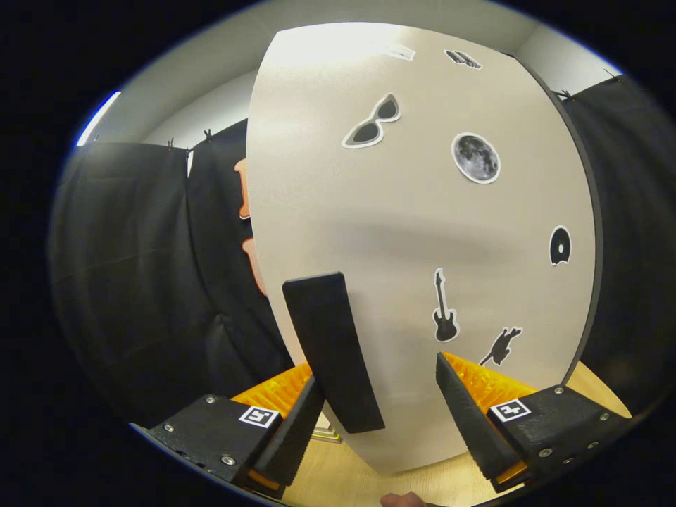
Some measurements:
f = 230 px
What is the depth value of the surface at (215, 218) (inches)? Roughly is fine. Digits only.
45
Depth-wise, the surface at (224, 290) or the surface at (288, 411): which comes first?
surface at (288, 411)
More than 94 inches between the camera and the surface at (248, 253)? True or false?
False.
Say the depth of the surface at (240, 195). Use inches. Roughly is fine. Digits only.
42
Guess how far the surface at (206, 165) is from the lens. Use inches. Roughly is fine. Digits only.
47
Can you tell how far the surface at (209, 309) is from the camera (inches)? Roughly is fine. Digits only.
45
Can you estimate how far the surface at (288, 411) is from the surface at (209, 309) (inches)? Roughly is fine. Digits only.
52
